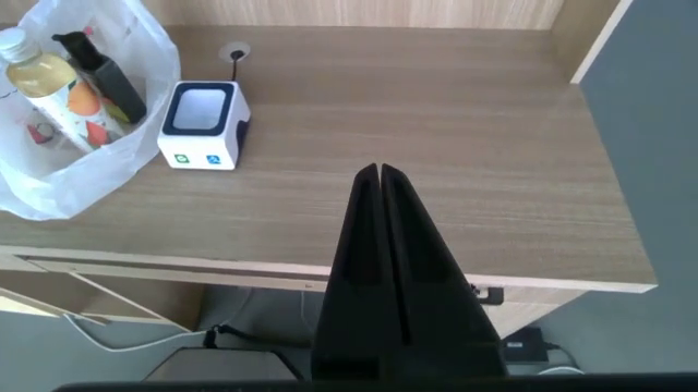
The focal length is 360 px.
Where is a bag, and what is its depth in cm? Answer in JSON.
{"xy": [55, 179], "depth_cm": 40.8}
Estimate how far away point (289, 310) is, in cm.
109.1
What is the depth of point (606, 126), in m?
1.486
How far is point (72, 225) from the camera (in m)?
0.456
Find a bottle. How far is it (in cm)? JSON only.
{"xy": [41, 75], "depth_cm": 40.3}
